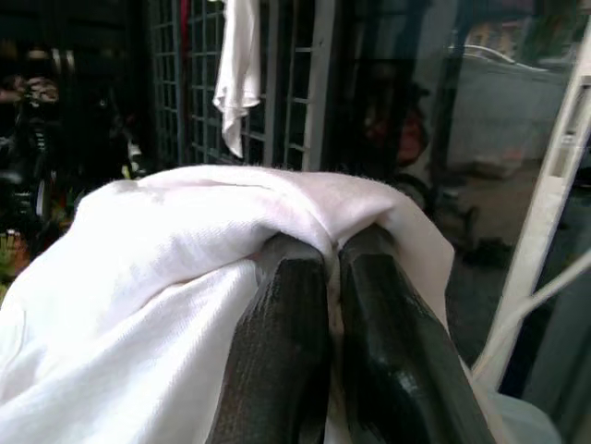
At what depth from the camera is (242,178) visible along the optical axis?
99 mm

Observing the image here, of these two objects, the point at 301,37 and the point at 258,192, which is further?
the point at 301,37

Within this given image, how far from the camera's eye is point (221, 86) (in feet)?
4.199

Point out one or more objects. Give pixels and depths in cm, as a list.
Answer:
- white cloth [158, 278]: 9.5 cm

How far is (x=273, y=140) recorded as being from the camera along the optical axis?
1.165 meters

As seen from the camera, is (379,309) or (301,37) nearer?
(379,309)

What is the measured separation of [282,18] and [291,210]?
1081 millimetres

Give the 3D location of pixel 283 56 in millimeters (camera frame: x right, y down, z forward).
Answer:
(-39, -454, 1063)

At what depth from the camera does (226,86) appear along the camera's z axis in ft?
4.121

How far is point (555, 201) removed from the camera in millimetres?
658

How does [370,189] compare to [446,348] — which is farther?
[370,189]

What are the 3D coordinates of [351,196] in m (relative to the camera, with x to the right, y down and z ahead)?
(0.012, -0.004, 0.083)

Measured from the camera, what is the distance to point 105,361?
0.293 ft

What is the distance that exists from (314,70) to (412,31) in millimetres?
264

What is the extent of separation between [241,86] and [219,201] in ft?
3.982

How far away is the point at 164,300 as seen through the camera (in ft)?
0.301

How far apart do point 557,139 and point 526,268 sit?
25.0 cm

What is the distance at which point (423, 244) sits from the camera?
91mm
